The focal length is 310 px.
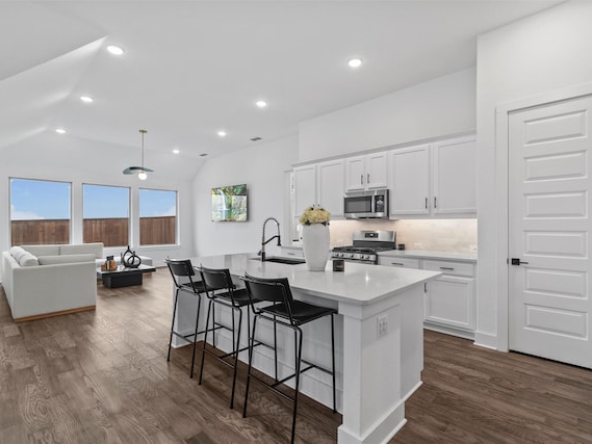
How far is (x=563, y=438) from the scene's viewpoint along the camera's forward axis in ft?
6.06

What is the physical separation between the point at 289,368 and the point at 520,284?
232 cm

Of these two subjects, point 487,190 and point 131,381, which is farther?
point 487,190

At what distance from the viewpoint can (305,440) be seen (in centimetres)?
190

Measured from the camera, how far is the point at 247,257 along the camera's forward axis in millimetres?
3724

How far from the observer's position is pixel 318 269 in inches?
101

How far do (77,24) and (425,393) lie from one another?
14.2ft

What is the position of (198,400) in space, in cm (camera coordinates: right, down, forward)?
(-72, 133, 236)

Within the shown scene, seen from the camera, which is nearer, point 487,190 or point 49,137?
point 487,190

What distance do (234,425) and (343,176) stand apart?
3.70 metres

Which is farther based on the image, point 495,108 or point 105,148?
point 105,148

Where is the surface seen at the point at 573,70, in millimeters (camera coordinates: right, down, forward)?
(2432, -1329, 2679)

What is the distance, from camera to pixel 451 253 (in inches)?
154

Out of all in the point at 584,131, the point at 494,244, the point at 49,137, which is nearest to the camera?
the point at 584,131

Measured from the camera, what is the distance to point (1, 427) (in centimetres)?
208

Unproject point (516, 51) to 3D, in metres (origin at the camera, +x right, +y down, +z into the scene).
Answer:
(2.13, -1.65, 2.98)

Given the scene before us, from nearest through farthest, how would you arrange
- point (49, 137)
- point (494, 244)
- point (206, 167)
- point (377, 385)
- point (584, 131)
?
point (377, 385) → point (584, 131) → point (494, 244) → point (49, 137) → point (206, 167)

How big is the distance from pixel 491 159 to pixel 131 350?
4.17 m

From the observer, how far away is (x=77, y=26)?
293 centimetres

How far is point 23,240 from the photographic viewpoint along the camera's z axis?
7390 mm

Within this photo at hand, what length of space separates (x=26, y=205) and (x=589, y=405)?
995 centimetres

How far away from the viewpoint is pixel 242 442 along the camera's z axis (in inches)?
74.9

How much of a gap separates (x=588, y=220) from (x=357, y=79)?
9.58 ft
